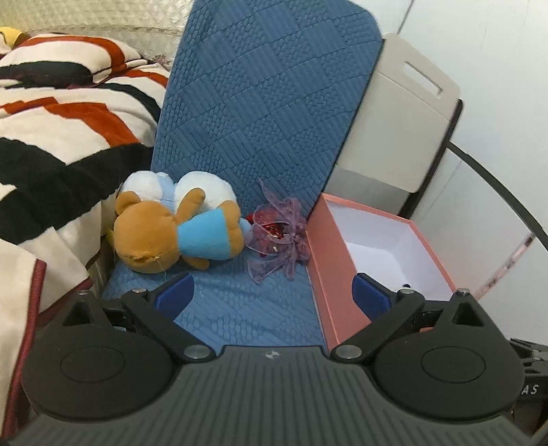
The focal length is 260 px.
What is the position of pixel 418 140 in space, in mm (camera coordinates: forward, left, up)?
(585, -373, 217)

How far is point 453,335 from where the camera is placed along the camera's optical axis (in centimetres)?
5.9

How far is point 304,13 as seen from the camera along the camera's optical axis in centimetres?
33.7

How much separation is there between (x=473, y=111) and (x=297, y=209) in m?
0.68

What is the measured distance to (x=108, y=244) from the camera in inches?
13.99

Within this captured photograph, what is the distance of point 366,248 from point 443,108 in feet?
1.48

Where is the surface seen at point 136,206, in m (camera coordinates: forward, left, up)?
(0.325, 0.201, 0.023)

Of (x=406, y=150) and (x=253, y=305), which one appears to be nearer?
(x=253, y=305)

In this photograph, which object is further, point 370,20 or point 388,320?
point 370,20

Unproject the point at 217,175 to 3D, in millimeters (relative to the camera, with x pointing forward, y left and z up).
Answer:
(492, 119, 92)

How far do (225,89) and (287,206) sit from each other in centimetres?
26.0

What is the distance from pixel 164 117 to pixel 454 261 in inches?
31.16

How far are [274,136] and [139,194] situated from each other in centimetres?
26.1

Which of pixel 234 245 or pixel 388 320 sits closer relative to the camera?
pixel 388 320

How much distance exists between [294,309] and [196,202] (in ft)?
0.79

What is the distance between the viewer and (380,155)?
1.908 ft

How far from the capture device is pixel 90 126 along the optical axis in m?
0.34

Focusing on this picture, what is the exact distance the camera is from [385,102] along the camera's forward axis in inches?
19.62

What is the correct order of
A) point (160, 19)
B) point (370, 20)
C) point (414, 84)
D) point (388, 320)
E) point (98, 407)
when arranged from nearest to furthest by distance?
1. point (98, 407)
2. point (388, 320)
3. point (370, 20)
4. point (414, 84)
5. point (160, 19)

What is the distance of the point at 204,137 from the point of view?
17.73 inches

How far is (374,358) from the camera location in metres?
0.06

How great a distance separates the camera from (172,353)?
6.2cm

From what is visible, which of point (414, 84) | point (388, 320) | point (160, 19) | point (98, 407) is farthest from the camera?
point (160, 19)
